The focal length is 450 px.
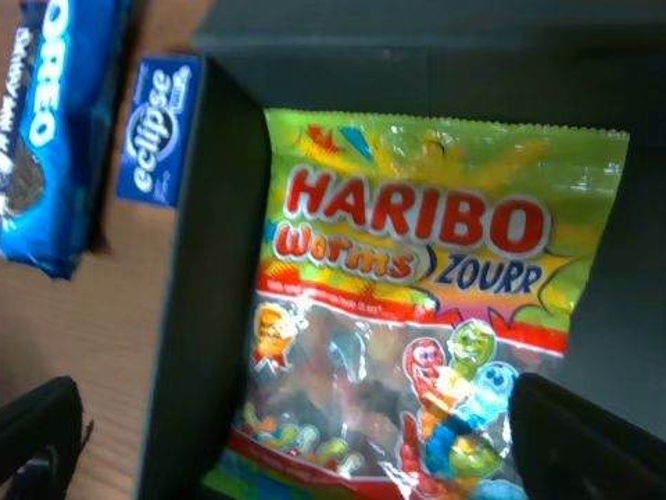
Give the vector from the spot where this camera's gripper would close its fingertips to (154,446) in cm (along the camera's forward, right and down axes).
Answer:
(6.2, -5.4, 3.6)

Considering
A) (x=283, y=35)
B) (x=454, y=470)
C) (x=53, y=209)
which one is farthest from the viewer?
(x=53, y=209)

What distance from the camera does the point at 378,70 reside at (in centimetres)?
15.5

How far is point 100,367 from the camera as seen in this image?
0.247 metres

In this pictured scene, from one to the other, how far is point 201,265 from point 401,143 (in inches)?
3.91

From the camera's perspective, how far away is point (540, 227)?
0.182 metres

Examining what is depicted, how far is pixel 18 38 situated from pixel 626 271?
1.099 feet

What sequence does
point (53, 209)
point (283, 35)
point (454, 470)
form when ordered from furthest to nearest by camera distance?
point (53, 209) → point (454, 470) → point (283, 35)

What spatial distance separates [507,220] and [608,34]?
7.5 centimetres

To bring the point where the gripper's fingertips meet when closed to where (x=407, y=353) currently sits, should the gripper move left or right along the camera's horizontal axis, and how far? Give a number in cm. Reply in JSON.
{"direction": "right", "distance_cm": 4.0}

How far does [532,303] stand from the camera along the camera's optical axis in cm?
18.2

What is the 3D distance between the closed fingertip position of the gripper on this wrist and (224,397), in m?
0.122

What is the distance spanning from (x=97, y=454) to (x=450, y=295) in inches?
8.42

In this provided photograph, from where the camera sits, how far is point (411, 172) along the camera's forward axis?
198mm

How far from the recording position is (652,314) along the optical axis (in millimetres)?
187

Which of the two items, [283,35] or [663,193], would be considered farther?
[663,193]

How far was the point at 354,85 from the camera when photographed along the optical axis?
0.554 ft

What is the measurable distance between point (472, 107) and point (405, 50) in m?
0.049

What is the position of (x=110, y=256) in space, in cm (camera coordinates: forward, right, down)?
(25.0, -13.0, 0.4)

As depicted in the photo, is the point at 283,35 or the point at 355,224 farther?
the point at 355,224

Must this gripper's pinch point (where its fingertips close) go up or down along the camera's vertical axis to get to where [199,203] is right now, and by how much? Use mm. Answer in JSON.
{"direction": "up", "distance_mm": 52}

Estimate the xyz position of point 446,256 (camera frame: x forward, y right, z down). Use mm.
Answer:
(187, 45, 3)

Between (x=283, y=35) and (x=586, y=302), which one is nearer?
(x=283, y=35)

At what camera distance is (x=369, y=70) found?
0.156 m

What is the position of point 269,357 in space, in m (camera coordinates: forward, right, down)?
(0.205, -0.029, 0.049)

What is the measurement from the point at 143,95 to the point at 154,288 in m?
0.104

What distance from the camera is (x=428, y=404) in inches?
7.39
